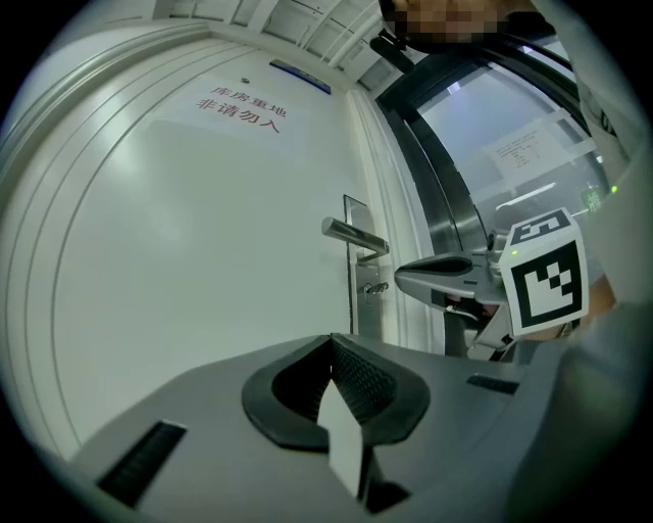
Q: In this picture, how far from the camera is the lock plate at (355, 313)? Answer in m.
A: 0.244 m.
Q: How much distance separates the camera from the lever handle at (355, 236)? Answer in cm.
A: 19.9 cm or so.
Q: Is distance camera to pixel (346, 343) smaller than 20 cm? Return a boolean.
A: true
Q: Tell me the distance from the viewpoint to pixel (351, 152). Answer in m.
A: I'd estimate 0.381 m.
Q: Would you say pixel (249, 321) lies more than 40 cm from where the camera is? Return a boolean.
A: false
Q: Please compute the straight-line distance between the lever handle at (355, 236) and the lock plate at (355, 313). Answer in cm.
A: Best guess: 12.7 cm.
